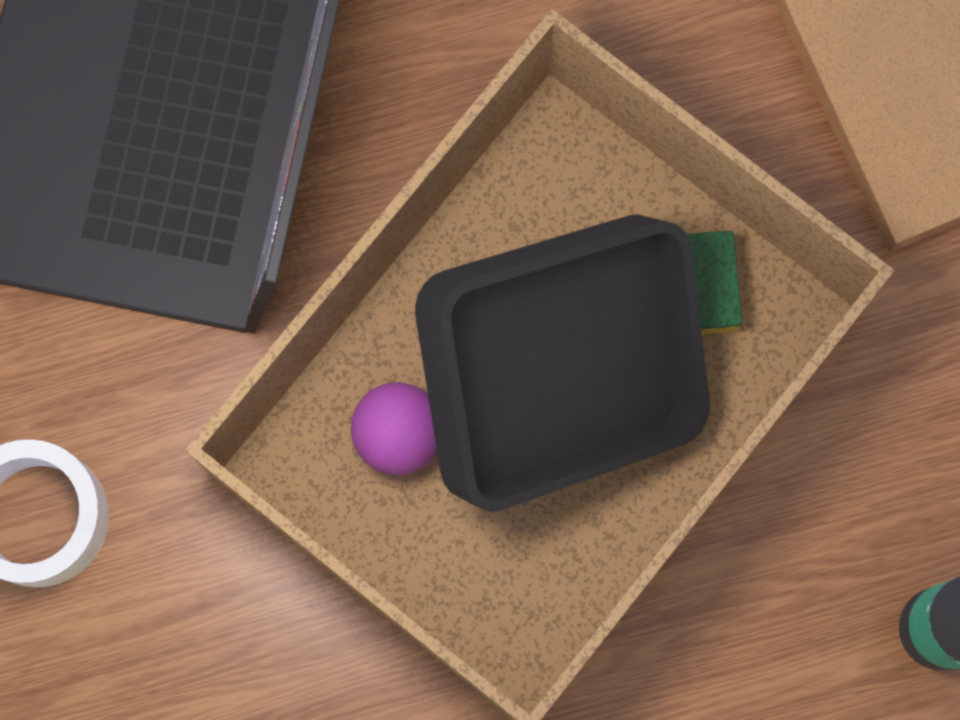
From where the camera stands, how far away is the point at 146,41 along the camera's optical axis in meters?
1.665

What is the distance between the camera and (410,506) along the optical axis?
1.613 m

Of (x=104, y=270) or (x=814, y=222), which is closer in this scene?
(x=814, y=222)

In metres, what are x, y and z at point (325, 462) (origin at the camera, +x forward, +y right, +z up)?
(1.619, -0.113, -0.075)

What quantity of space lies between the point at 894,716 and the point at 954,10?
0.521 meters

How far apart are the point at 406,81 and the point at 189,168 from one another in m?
0.176

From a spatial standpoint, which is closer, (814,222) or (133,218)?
(814,222)

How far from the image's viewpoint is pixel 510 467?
5.102ft

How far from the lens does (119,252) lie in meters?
1.638

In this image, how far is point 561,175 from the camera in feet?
5.432

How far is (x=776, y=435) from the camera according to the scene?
5.327ft

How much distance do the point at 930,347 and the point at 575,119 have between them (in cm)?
31.3

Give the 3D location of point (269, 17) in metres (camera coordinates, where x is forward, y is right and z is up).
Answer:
(1.668, -0.158, 0.257)

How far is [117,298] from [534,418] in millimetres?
326

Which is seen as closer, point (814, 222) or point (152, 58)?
point (814, 222)

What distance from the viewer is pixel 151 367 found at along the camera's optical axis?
1.635 metres

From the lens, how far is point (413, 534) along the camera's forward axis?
1.610 meters
